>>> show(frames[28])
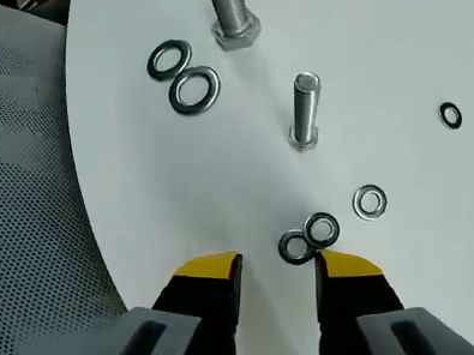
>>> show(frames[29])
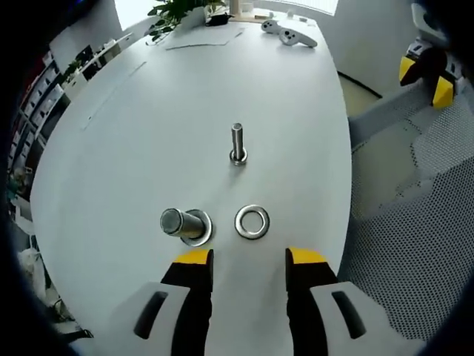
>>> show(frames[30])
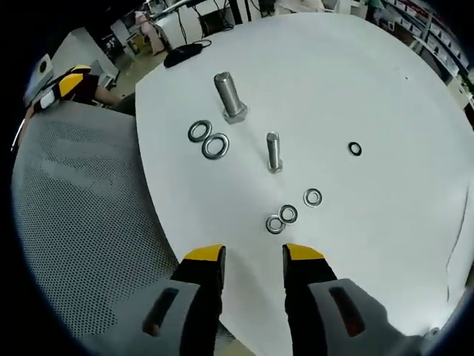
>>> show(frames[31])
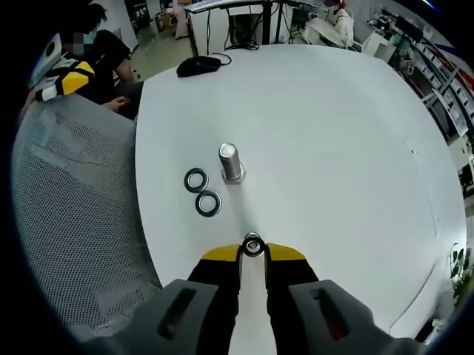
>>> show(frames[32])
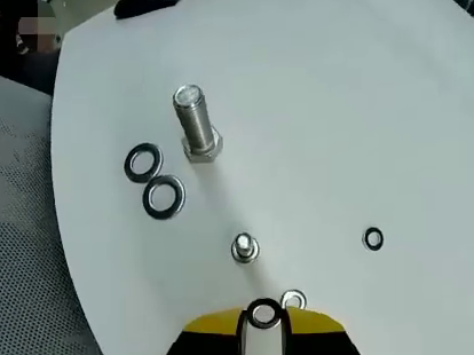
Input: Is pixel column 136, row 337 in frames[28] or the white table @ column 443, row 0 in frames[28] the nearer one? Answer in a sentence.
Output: Of the white table @ column 443, row 0 in frames[28] and pixel column 136, row 337 in frames[28], the one nearer the lens is pixel column 136, row 337 in frames[28].
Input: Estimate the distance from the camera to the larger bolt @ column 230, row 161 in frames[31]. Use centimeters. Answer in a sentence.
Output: Measured from the camera, the larger bolt @ column 230, row 161 in frames[31] is 15.4 cm away.
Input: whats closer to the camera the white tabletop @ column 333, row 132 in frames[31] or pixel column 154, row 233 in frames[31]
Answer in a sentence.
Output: Between the white tabletop @ column 333, row 132 in frames[31] and pixel column 154, row 233 in frames[31], the one more in the foreground is pixel column 154, row 233 in frames[31].
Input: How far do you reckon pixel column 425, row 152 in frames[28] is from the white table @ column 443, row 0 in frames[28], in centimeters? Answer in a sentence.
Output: The actual distance between pixel column 425, row 152 in frames[28] and the white table @ column 443, row 0 in frames[28] is close to 16.3 cm.
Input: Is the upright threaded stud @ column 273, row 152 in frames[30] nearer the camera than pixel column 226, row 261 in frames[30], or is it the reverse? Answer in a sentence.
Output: In the depth comparison of the upright threaded stud @ column 273, row 152 in frames[30] and pixel column 226, row 261 in frames[30], the closer one is the upright threaded stud @ column 273, row 152 in frames[30].
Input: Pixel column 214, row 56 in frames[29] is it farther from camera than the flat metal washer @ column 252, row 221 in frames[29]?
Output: yep
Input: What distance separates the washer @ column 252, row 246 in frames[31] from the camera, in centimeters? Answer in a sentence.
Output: The camera's distance to the washer @ column 252, row 246 in frames[31] comes out to 12.1 cm.
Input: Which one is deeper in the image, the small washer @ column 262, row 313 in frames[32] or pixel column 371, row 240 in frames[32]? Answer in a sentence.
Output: Depth comparison of pixel column 371, row 240 in frames[32] and the small washer @ column 262, row 313 in frames[32]: the farther is pixel column 371, row 240 in frames[32].
